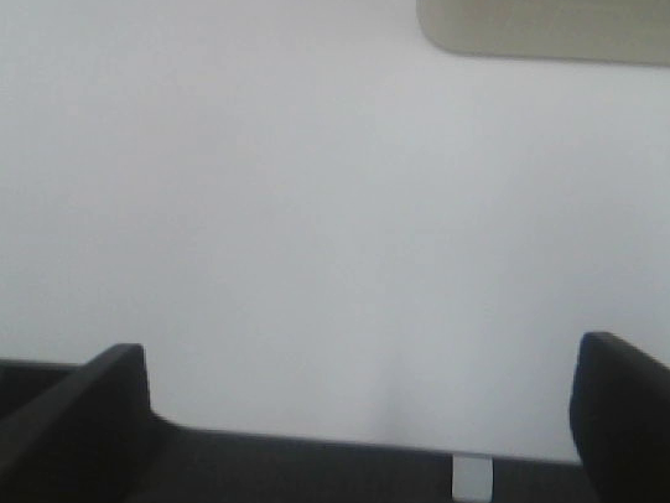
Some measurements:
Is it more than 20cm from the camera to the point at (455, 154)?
Yep
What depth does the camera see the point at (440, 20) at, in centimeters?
Approximately 36.5cm
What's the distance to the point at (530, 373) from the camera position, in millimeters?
Approximately 319mm
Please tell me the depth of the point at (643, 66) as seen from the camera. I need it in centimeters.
Approximately 38.1cm
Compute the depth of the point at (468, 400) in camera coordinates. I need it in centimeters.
Approximately 31.5cm
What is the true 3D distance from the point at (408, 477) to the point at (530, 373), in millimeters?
Approximately 81mm
